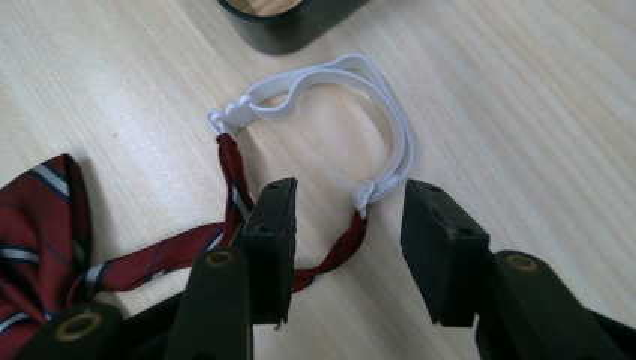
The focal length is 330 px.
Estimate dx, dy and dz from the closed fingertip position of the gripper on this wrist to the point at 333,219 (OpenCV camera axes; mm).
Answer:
(-2, 10, 19)

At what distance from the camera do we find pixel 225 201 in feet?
0.436

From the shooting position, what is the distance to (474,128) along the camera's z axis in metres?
0.131

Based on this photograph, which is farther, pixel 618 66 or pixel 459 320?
pixel 618 66

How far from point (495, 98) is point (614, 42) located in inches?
2.01

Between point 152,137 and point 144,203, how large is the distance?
2.7 cm

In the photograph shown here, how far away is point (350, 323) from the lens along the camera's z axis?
0.427 ft

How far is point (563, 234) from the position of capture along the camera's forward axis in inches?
5.05

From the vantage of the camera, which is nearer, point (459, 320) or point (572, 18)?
point (459, 320)

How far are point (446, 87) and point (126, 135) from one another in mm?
133

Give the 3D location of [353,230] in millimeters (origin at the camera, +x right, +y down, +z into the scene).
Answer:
(14, 20, 130)

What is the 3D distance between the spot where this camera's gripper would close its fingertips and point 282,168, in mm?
33

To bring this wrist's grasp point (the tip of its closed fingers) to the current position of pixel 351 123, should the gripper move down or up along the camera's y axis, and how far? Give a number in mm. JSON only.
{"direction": "up", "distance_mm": 29}

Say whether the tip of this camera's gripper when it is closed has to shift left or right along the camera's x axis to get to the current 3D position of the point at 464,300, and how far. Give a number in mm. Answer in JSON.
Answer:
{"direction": "right", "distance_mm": 24}

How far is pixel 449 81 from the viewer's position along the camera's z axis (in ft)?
0.431

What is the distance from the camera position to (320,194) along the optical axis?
132 millimetres

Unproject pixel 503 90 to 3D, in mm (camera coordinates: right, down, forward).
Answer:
(75, -36, 130)

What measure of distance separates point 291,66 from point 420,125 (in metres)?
0.058

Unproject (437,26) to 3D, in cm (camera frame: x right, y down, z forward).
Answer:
(4.9, -6.3, 13.2)

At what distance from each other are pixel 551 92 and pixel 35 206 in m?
0.207

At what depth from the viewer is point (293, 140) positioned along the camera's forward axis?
0.133 m

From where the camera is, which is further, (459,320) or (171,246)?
(171,246)

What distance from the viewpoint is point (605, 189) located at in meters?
0.128

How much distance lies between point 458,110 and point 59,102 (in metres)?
0.166

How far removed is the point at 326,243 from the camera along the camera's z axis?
0.431 feet
